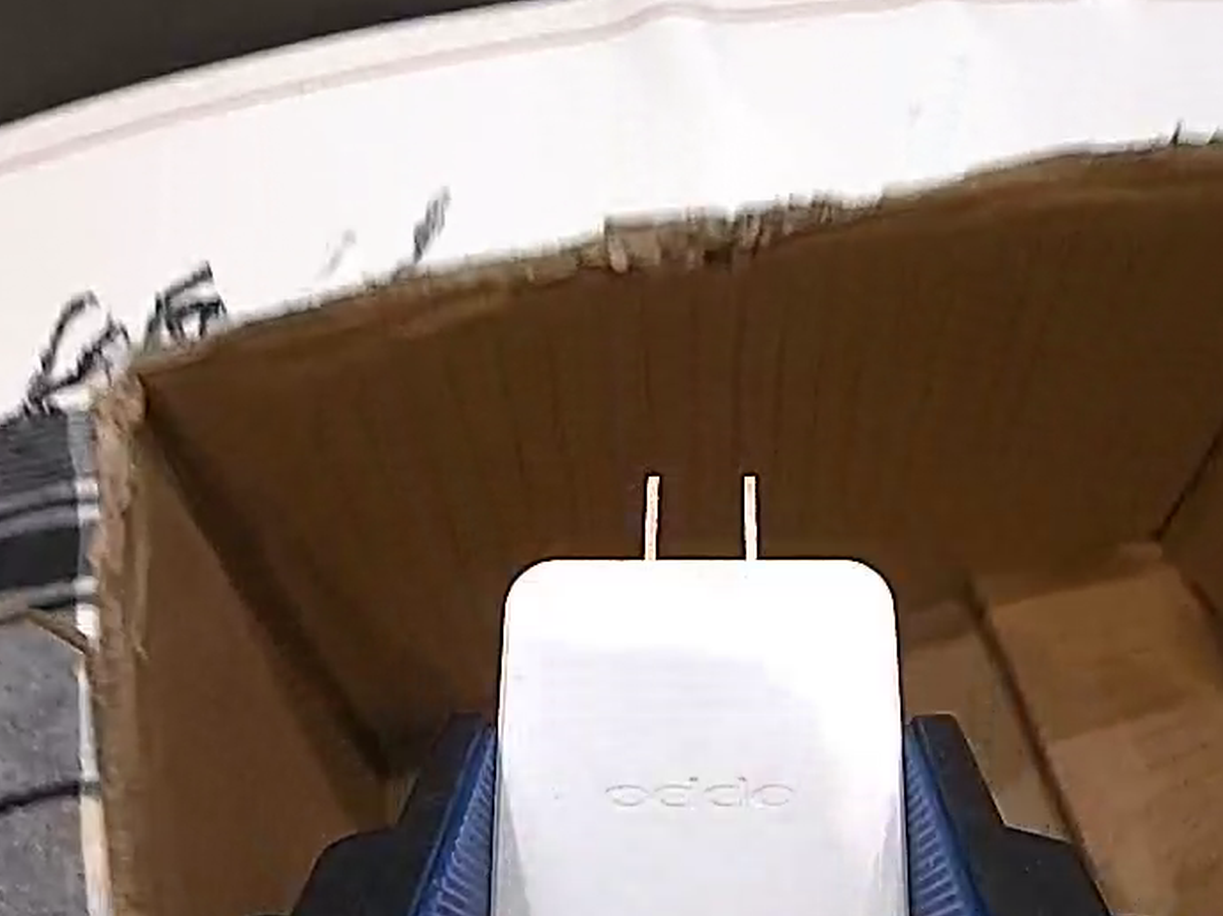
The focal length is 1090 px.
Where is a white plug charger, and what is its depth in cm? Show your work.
Location: (704, 723)
Endpoints: (498, 756), (901, 763)
Apparent size = sqrt((901 - 498)^2 + (763 - 756)^2) = 403 px
True size ≈ 4.2 cm
Depth = focal length * true size / apparent size = 1090 * 4.2 / 403 = 11.4 cm
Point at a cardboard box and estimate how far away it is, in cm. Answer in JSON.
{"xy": [1098, 404], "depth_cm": 22.2}
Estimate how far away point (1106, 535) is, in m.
0.28
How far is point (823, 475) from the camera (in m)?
0.21
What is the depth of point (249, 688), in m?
0.16
